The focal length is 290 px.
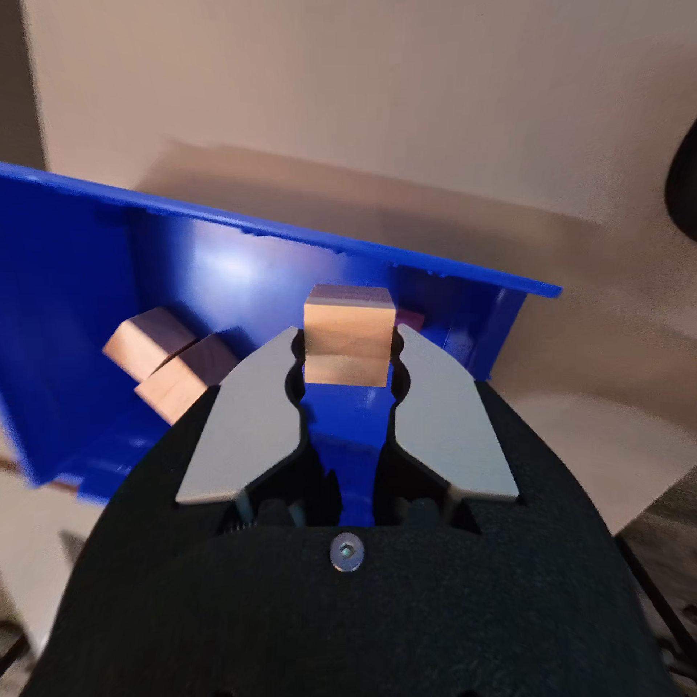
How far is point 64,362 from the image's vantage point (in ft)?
0.686

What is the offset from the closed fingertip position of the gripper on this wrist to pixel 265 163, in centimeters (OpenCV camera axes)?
(-5.5, -11.6, 5.2)

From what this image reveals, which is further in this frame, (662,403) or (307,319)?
(662,403)

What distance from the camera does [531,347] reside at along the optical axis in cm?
22.5

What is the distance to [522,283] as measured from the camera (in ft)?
0.365

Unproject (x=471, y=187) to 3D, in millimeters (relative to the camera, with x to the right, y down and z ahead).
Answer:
(79, -103, 187)

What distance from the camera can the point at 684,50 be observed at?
0.150 meters

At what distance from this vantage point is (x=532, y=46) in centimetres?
15.7

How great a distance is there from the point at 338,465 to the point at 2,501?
0.493 m

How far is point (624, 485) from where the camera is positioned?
265mm

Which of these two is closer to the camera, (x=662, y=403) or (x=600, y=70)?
(x=600, y=70)

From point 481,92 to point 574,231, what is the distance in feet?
0.335

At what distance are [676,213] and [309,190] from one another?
0.226 m

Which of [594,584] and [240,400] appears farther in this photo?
[240,400]

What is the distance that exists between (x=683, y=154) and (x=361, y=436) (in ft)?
0.937

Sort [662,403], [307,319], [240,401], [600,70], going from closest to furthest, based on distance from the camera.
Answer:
[240,401]
[307,319]
[600,70]
[662,403]

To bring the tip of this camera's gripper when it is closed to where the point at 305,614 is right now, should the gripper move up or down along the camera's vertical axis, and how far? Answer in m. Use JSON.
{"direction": "down", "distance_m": 0.048}

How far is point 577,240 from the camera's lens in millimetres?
192

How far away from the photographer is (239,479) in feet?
0.215

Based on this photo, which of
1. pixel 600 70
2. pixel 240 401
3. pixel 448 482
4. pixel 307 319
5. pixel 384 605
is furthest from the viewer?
pixel 600 70

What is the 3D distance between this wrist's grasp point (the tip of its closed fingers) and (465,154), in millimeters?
138

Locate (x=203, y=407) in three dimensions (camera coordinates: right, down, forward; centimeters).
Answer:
(-4.2, 1.7, 8.5)

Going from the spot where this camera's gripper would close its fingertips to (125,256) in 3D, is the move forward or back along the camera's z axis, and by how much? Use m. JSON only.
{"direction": "forward", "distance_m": 0.085}

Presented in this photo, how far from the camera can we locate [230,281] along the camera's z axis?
233 mm

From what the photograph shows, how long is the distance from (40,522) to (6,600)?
359.6 centimetres

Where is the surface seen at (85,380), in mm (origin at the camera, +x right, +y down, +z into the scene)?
(-205, 25, 228)

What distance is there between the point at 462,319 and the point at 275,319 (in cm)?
14.6
